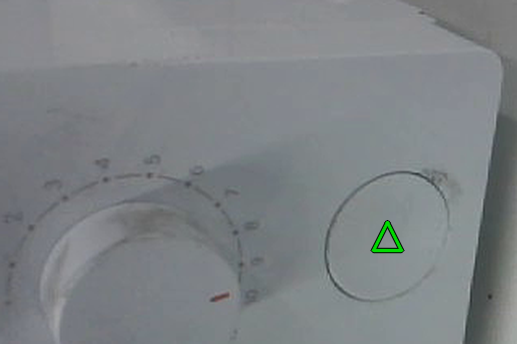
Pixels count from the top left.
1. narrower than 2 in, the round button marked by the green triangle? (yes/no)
yes
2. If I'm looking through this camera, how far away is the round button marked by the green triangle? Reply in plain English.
Estimated at 7.8 in.
